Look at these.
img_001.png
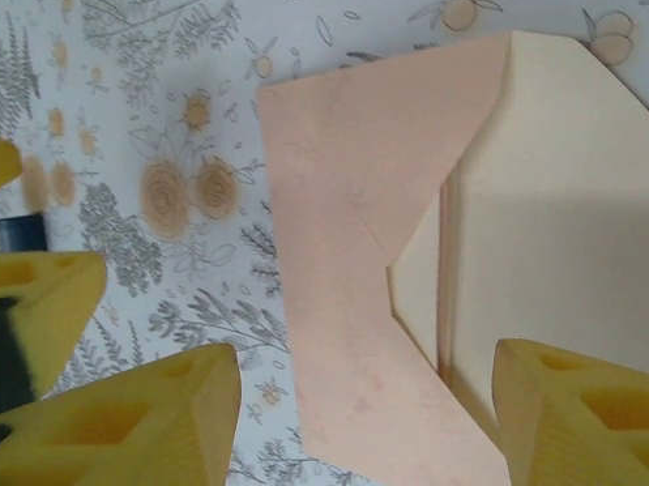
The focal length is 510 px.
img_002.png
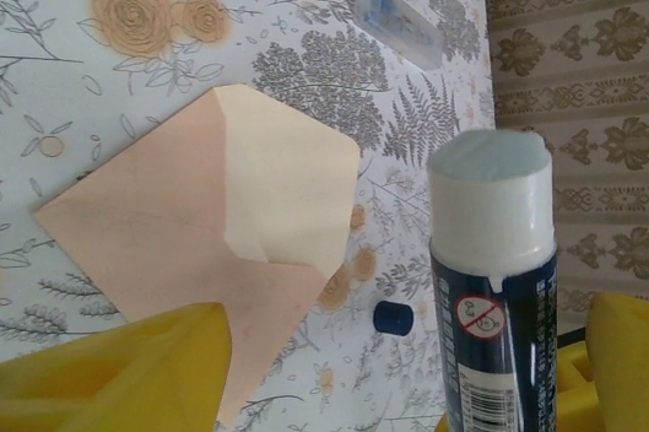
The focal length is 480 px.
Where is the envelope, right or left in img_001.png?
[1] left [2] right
2
